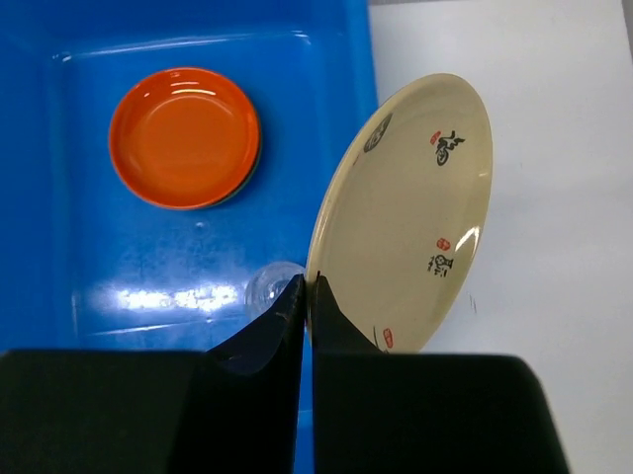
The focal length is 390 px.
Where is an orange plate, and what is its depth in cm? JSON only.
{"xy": [185, 137], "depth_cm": 41.8}
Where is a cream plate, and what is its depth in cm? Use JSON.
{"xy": [397, 236], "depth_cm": 18.8}
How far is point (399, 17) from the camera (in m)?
0.463
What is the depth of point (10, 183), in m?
0.355
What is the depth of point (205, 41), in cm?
44.3
